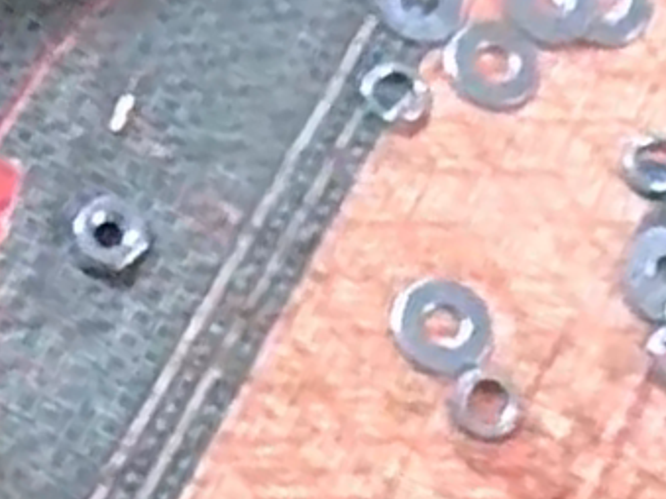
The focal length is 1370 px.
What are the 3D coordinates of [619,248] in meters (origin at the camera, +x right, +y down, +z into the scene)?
(0.055, 0.000, 0.281)

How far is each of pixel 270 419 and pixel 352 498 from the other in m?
0.020

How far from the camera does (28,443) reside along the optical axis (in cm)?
24.3

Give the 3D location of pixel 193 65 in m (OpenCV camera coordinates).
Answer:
(-0.028, -0.037, 0.272)

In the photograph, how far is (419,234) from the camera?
27.4cm

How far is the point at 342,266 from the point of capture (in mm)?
268

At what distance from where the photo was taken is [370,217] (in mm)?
272

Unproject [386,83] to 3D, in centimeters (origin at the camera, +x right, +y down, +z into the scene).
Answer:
(1.0, -3.3, 27.9)

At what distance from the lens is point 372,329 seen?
10.44 inches

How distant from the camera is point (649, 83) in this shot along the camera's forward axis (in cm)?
29.2

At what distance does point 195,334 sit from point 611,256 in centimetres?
8.4

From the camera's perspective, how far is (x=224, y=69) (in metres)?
0.274

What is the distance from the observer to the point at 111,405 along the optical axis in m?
0.249

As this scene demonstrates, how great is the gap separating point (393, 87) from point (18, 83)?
0.246 feet

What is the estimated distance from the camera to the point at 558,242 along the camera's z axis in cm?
27.9

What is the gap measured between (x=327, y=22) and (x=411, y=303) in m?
0.060
